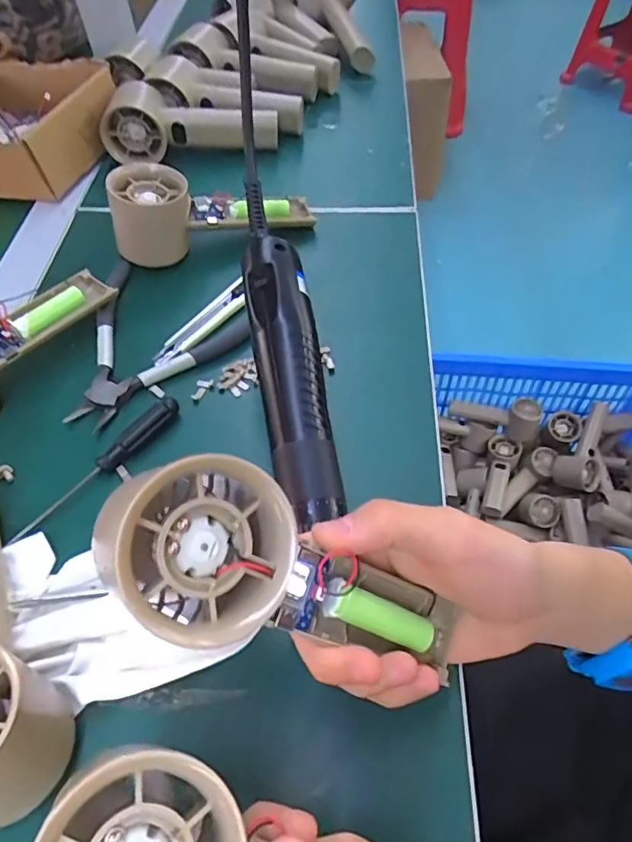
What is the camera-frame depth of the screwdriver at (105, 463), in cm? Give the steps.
Edges: (10, 544), (176, 400)
Physical size across the line of sight ~ 13.0 cm
Size in the image = sqrt((176 - 10)**2 + (544 - 400)**2) = 220 px
Focal length ~ 540 px
Depth = focal length * physical size / size in the image = 540 * 13.0 / 220 = 31.9 cm
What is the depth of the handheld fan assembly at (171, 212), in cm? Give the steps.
Edges: (114, 239), (304, 201)
Physical size across the line of sight ~ 15.5 cm
Size in the image = sqrt((304 - 114)**2 + (239 - 201)**2) = 194 px
Depth = focal length * physical size / size in the image = 540 * 15.5 / 194 = 43.1 cm
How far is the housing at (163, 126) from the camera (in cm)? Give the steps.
Edges: (99, 124), (277, 118)
Physical size across the line of sight ~ 16.6 cm
Size in the image = sqrt((277 - 99)**2 + (124 - 118)**2) = 178 px
Depth = focal length * physical size / size in the image = 540 * 16.6 / 178 = 50.4 cm
